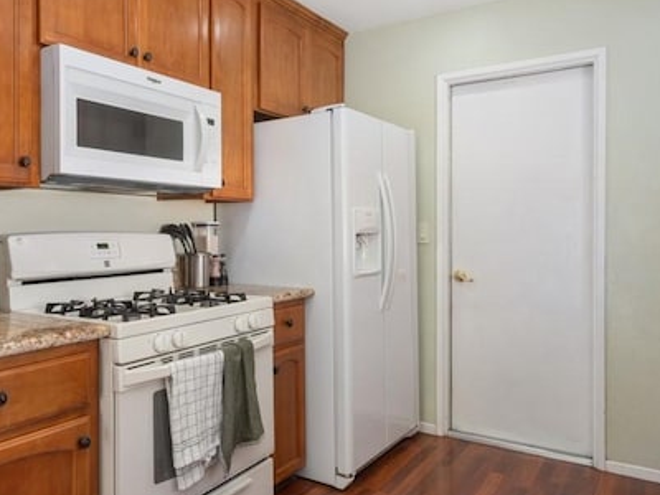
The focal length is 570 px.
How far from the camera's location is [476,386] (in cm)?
327

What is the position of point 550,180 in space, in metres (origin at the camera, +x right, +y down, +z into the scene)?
(1.14, -0.35, 3.03)

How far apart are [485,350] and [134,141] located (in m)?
2.19

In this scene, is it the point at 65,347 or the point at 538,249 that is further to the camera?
the point at 538,249

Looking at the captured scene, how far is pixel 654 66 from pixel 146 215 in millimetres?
2458

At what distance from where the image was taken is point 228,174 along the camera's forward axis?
2.65 metres

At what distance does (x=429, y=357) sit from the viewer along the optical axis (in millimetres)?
3332

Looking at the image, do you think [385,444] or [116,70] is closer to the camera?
[116,70]

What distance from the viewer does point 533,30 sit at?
9.82 ft

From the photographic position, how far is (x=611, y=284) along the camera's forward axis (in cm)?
285

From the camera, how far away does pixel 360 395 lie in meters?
2.74

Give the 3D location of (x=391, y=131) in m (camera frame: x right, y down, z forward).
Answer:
(0.32, -0.61, 3.01)

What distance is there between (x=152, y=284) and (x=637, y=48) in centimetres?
251

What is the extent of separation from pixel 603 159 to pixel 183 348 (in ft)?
7.13

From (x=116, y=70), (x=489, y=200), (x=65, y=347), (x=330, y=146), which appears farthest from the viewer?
(x=489, y=200)

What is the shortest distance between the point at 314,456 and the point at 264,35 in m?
2.07

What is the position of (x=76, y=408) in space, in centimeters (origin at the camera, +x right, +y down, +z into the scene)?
(-74, 47, 163)

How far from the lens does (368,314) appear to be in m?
2.80

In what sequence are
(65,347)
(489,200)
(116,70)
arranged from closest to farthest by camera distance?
(65,347) < (116,70) < (489,200)

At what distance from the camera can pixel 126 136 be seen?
2060mm

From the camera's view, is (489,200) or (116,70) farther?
(489,200)

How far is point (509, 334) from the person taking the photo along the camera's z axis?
317cm

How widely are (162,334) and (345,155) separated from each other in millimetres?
1221
